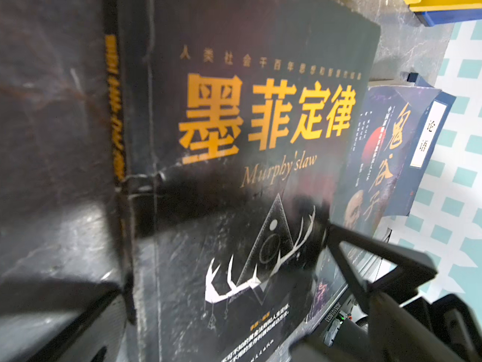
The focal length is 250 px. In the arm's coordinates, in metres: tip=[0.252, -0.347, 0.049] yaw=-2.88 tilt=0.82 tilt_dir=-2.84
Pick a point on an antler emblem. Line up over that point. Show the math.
Antler emblem: at (256, 282)
Going straight down, the gripper lands at: (203, 273)
Offset right in the picture ≈ 0.036 m
Offset up in the picture ≈ -0.033 m
Picture right, in the arm's axes = (cos(yaw), sin(yaw)) = (cos(-2.88), sin(-2.88)) = (-0.966, -0.259)
Picture up, in the arm's axes = (-sin(yaw), cos(yaw)) = (0.259, -0.966)
Move = offset right × picture right + offset up × picture up = 0.036 × (-0.966, -0.259) + (-0.033) × (0.259, -0.966) = (-0.043, 0.023) m
New position = tip + move = (0.252, -0.347) + (-0.043, 0.023) = (0.209, -0.324) m
Length of the move = √((-0.043)² + 0.023²) = 0.049 m
Already lined up (within 0.02 m)? 0.049 ≥ 0.02, so no
